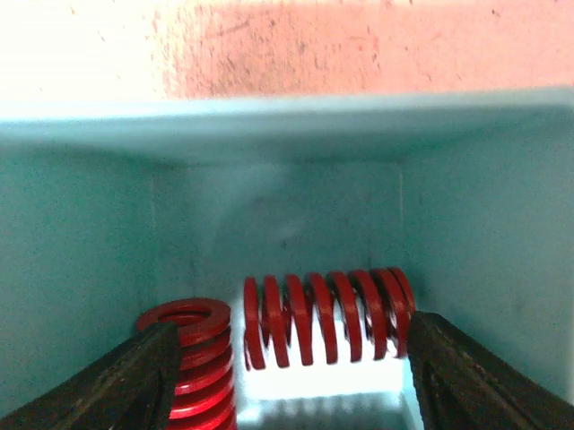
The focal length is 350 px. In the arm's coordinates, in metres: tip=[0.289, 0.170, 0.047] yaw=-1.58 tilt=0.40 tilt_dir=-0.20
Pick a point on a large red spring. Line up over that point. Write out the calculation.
Large red spring: at (327, 315)
Spot straight below the gripper: (286, 324)
Gap right in the image: about 0.012 m
Gap up in the image: about 0.003 m
Image right, in the arm's axes = (cos(yaw), sin(yaw)) = (cos(-1.58), sin(-1.58)) = (-0.009, -1.000)
Image up, in the arm's axes = (-sin(yaw), cos(yaw)) = (1.000, -0.009)
Move = gap right * image right + gap up * image up = 0.012 * (-0.009, -1.000) + 0.003 * (1.000, -0.009) = (0.003, -0.012) m
New position = tip + move = (0.289, 0.170) + (0.003, -0.012) = (0.292, 0.158) m
Distance to move = sqrt(0.003^2 + (-0.012)^2) = 0.012 m
Already lined up (within 0.02 m)? 0.012 < 0.02, so yes
